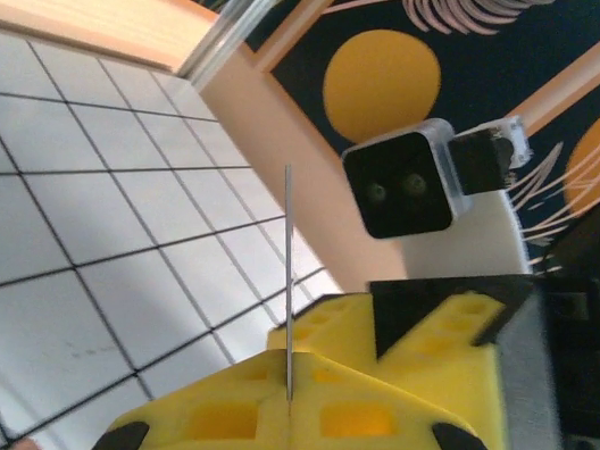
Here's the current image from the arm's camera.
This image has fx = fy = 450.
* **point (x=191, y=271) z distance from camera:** 0.47 metres.
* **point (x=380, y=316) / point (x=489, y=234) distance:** 0.06 metres.
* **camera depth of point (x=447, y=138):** 0.18 metres.
